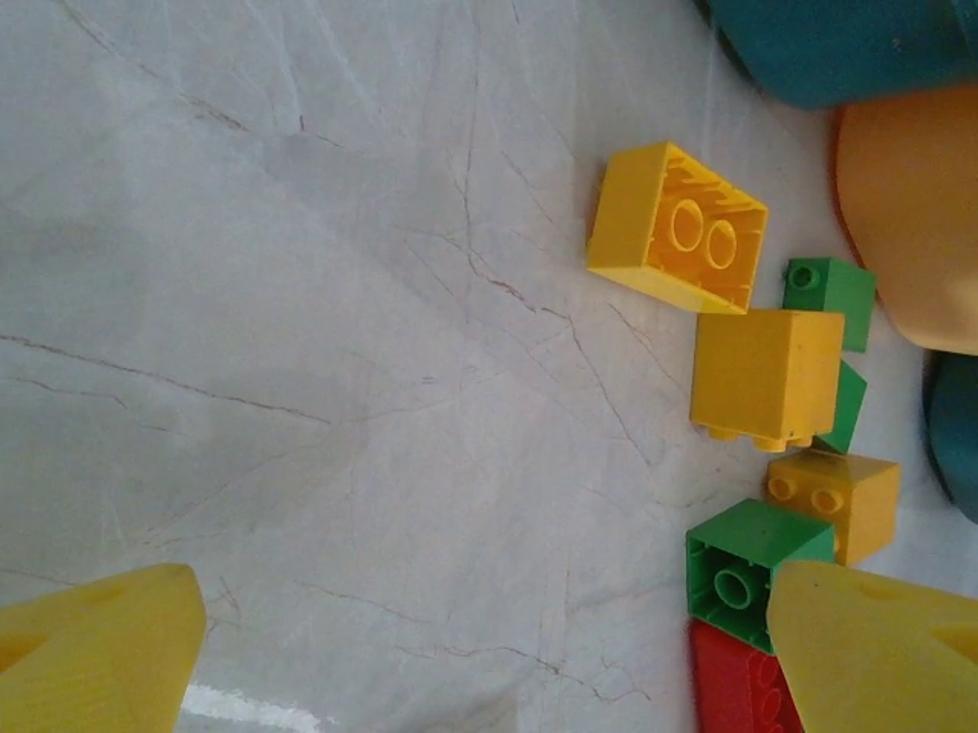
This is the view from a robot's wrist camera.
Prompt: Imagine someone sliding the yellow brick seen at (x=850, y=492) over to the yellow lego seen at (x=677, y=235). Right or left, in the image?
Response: left

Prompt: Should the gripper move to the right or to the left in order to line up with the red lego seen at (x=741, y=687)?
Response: right

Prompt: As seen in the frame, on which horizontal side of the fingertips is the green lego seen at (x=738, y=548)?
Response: right

